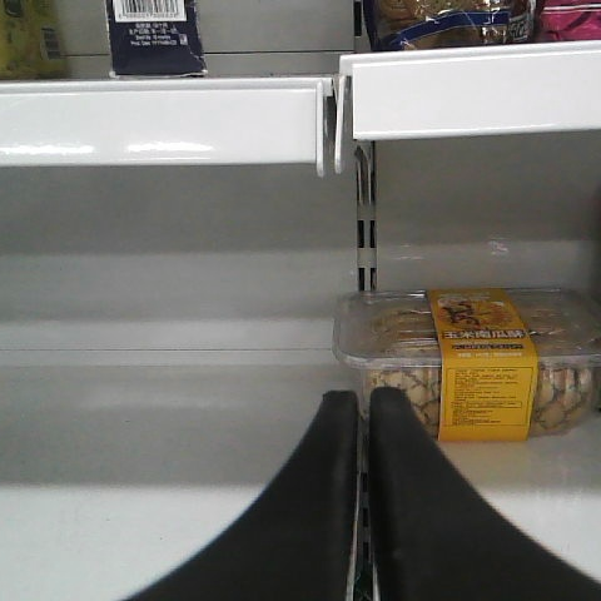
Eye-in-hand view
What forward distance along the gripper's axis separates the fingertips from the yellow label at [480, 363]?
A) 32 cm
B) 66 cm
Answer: A) 32 cm
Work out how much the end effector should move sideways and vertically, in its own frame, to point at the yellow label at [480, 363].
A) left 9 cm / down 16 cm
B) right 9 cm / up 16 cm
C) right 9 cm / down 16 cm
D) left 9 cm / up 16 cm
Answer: C) right 9 cm / down 16 cm
